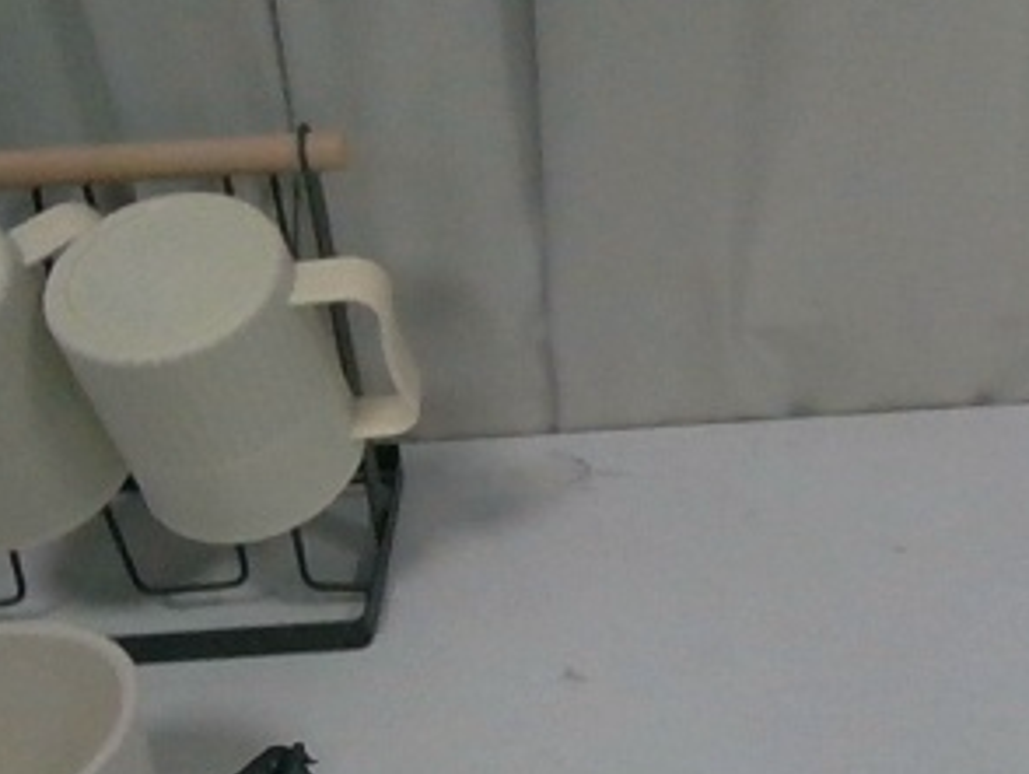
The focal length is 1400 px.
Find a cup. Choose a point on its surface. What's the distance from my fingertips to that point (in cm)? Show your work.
Where the fingertips would meet: at (821, 754), depth ~ 10.0 cm
Cup: at (187, 316), depth ~ 42.2 cm
Forward = object depth - fingertip depth = 42.2 - 10.0 = 32.2 cm
Right of the fingertips ~ -16.7 cm
Down from the fingertips ~ -6.0 cm
Distance = sqrt(forward**2 + right**2 + down**2) = sqrt(32.2**2 + (-16.7)**2 + (-6.0)**2) = 36.8 cm
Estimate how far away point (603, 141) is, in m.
0.555
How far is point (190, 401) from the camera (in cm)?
43.0
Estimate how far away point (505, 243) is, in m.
0.584
